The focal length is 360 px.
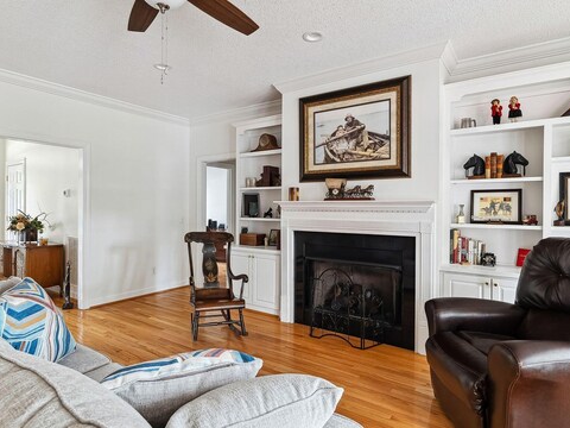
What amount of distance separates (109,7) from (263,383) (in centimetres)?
271

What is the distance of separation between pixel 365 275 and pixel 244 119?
2772 millimetres

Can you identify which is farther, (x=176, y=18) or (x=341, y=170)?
(x=341, y=170)

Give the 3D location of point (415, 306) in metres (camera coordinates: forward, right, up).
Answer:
(3.33, 1.16, -0.83)

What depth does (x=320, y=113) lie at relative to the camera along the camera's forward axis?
385 cm

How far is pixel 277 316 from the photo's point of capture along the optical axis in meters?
4.21

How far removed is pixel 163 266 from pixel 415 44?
14.3ft

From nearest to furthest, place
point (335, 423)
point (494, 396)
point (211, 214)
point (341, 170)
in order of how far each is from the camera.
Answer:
point (335, 423) < point (494, 396) < point (341, 170) < point (211, 214)

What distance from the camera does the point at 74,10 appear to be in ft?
8.12

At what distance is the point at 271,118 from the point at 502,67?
7.86 feet

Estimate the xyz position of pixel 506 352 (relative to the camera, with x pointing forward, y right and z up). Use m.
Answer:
(1.64, 0.96, -0.60)

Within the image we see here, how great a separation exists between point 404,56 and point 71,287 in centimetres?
509

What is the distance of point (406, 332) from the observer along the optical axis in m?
3.36

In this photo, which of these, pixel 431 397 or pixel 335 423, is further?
pixel 431 397

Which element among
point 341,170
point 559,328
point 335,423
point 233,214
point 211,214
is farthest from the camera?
point 211,214

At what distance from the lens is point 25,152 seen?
18.9ft

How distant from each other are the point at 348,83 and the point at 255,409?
345 cm

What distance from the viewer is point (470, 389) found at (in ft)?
5.81

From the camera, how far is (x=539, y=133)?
3297mm

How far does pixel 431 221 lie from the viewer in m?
3.23

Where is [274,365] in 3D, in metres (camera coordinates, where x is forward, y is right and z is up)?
(2.91, -0.09, -1.22)

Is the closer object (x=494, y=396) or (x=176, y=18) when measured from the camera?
(x=494, y=396)

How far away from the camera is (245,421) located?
727mm
